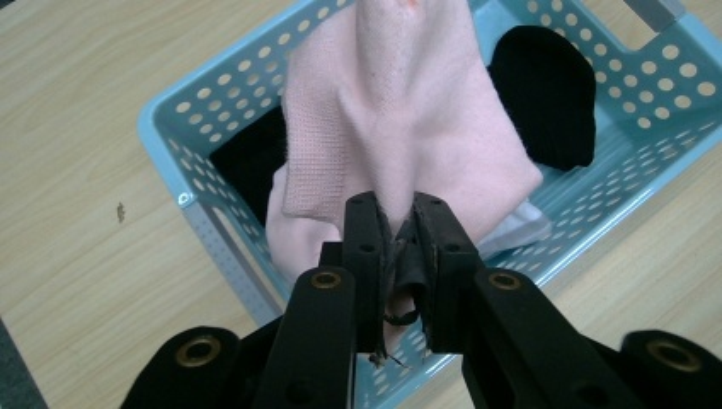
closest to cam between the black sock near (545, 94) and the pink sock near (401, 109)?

pink sock

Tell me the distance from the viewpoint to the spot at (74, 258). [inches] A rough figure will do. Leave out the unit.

11

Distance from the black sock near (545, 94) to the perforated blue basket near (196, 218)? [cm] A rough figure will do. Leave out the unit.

26

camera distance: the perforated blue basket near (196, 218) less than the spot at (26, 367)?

Yep

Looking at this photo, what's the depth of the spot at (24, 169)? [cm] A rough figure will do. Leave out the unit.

29

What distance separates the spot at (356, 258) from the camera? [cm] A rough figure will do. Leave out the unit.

8

